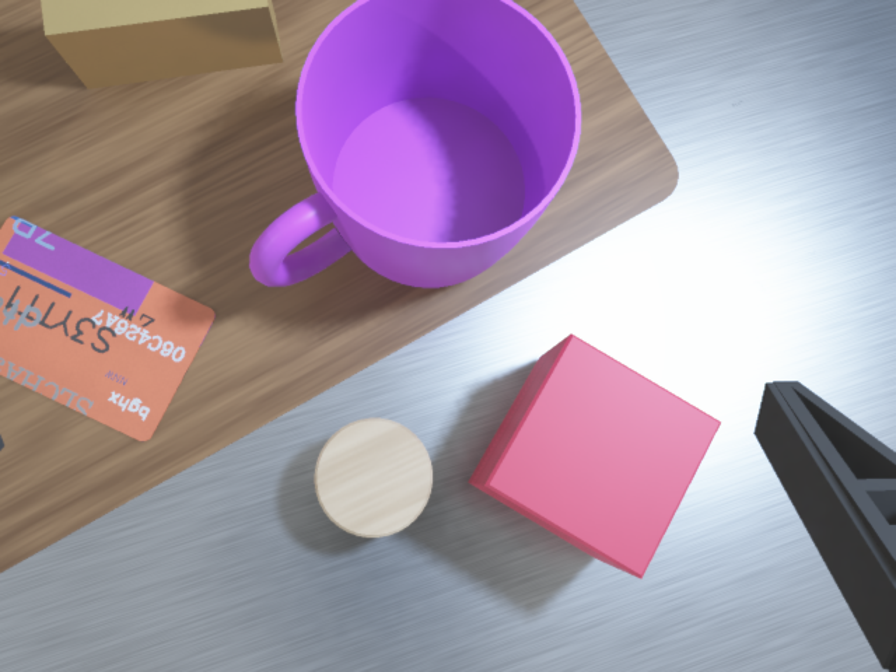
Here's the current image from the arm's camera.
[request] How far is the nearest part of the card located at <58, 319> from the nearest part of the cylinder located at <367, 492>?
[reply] About 0.059 m
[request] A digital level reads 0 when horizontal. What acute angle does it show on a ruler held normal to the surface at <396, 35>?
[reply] About 3°
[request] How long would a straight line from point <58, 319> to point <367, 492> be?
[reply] About 0.132 m
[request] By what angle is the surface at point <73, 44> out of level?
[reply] About 90°
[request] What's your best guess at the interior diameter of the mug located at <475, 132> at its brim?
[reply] About 0.082 m
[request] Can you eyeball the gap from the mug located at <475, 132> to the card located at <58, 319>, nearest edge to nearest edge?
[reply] About 0.035 m
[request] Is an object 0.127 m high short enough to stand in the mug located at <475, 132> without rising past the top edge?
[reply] No
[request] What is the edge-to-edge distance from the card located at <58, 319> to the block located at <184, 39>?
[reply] About 0.056 m
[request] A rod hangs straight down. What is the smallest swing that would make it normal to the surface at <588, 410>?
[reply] About 0°
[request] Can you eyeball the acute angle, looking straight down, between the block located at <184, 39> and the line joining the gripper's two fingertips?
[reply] About 10°
